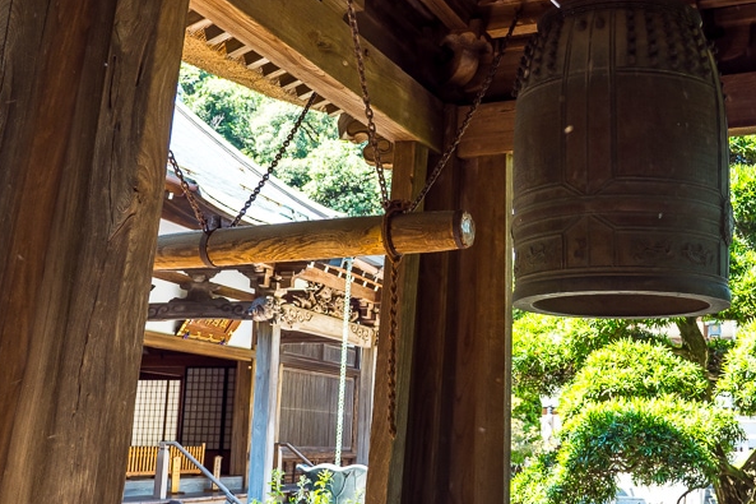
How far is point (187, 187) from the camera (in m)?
3.49
